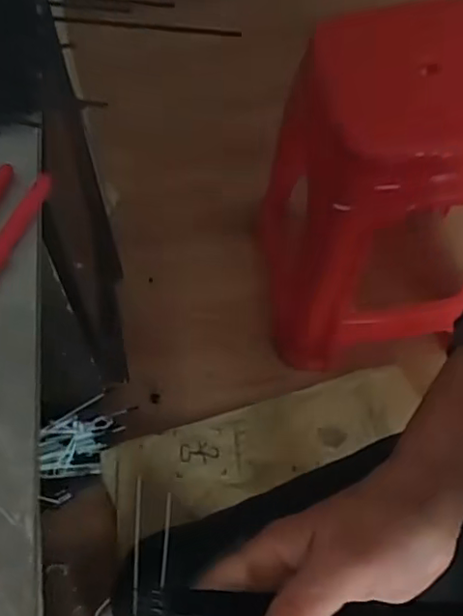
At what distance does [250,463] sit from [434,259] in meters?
0.554

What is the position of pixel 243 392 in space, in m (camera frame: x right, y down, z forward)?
(0.023, 0.175, 1.223)

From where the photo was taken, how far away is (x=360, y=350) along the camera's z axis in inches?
45.17

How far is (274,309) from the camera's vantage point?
1323mm

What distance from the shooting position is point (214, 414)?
1.193 m

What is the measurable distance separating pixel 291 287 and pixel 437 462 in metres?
1.056

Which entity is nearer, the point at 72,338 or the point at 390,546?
the point at 390,546

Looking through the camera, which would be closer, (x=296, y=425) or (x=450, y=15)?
(x=450, y=15)

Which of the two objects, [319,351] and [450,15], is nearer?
[450,15]

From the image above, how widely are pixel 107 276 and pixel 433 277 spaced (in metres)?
0.670

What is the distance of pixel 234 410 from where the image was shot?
46.55 inches

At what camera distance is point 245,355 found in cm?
127.4

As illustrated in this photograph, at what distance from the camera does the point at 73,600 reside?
93.3 cm

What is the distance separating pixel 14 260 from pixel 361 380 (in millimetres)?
939

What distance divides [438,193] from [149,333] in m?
0.616

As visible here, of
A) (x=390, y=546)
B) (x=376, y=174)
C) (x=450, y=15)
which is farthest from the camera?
(x=450, y=15)

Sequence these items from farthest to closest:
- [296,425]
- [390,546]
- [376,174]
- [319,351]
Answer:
[319,351] → [296,425] → [376,174] → [390,546]

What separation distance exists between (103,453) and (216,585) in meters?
0.862

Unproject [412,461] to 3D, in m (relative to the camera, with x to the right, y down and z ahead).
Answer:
(0.083, 0.071, 0.276)

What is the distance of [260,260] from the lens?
1393 millimetres

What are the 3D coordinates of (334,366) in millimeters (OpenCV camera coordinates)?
(200, 117, 1182)

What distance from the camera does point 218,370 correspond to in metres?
1.244

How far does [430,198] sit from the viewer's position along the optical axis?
90.3 centimetres
